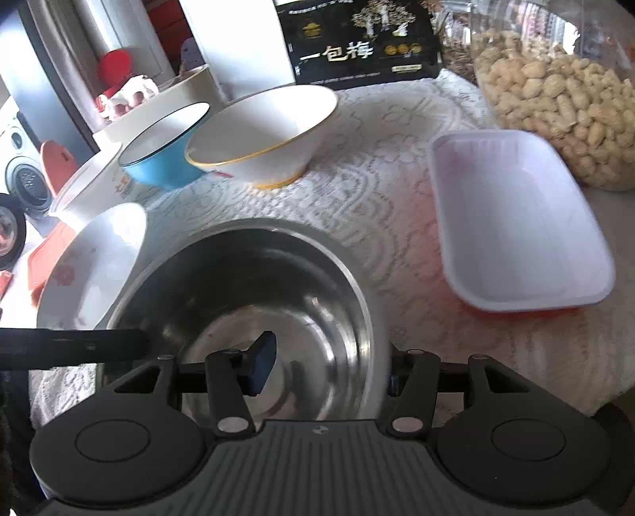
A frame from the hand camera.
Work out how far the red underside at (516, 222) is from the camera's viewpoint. ~19.7 cm.
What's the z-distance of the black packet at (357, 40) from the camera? ~35.9 cm.
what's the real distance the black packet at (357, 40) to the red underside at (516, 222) ~36.9 cm.
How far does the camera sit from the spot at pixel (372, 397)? ~9.0 cm.
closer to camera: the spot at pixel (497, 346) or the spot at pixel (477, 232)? The spot at pixel (497, 346).
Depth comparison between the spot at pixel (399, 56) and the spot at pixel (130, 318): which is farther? The spot at pixel (399, 56).
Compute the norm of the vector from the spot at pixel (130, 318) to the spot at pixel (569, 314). ~27.6 cm.
